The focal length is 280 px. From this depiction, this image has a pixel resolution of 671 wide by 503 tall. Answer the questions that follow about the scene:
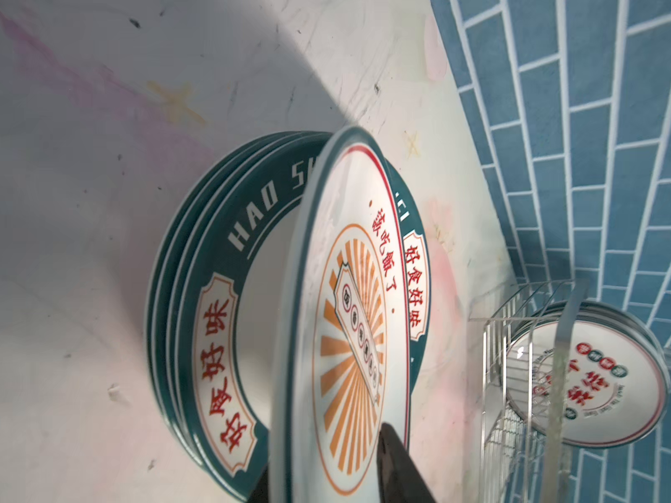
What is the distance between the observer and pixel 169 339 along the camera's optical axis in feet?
0.31

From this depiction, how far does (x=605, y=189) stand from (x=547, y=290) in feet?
1.06

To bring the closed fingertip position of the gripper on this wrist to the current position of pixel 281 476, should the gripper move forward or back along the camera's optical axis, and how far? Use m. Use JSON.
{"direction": "back", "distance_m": 0.036}

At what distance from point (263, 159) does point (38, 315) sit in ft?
0.30

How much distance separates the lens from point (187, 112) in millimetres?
127

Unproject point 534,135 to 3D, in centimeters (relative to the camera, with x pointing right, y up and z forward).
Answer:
(25.4, 13.7, 37.1)

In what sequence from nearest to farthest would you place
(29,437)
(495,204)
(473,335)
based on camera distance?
(29,437), (473,335), (495,204)

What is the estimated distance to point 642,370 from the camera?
0.39 metres

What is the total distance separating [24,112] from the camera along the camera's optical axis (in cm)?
9.4

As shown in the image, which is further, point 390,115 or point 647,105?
point 647,105

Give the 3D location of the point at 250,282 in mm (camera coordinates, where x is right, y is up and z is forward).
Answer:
(-36, -13, 119)

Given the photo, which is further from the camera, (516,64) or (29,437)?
(516,64)

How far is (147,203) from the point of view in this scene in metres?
0.12

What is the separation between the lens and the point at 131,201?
0.369ft

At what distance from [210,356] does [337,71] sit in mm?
177

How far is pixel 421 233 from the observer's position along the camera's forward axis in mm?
218

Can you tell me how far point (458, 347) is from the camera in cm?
37.2

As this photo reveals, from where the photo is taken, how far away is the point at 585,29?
275 millimetres

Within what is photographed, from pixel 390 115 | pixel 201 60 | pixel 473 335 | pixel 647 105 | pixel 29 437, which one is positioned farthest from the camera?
pixel 473 335

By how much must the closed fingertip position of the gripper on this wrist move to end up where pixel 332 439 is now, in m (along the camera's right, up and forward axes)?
(-0.001, -0.003, 0.004)

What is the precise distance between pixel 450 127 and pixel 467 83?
0.250ft

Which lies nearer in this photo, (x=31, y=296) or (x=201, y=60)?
(x=31, y=296)

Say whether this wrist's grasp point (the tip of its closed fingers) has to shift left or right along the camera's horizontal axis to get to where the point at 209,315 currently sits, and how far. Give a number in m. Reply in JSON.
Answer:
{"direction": "left", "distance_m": 0.045}

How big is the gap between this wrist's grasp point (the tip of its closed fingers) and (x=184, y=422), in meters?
0.05

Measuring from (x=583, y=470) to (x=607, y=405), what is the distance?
41.0cm

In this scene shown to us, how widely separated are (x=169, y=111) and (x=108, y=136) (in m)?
0.03

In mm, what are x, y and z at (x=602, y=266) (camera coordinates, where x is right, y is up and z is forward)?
(487, -27, 510)
